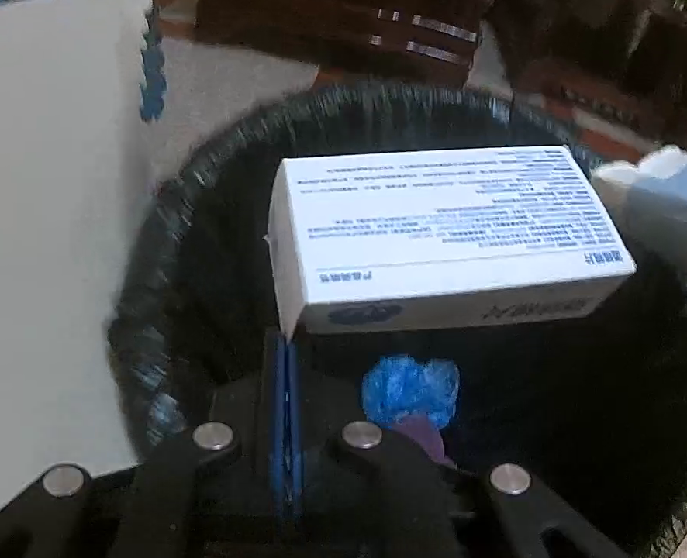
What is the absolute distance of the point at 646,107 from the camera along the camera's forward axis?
134.1 cm

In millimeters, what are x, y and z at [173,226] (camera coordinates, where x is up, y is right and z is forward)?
(23, -78, 209)

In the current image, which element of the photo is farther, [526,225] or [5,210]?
[5,210]

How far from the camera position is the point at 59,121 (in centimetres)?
27.9

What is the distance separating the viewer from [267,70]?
121.1 centimetres

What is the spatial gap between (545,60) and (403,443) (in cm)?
153.7

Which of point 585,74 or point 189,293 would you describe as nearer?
point 189,293

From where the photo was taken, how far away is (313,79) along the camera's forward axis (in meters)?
1.215

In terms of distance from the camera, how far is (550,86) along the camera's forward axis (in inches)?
56.76

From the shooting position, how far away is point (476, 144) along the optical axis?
32.1 cm

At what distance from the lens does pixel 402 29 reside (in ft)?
3.638

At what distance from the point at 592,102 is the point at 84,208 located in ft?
5.396

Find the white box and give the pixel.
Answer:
(436, 239)

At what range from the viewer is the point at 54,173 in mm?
253

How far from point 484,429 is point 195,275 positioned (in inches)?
12.60

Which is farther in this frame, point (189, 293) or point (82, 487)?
point (189, 293)

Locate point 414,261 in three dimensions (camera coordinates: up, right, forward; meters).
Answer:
(0.004, 0.017, 0.116)
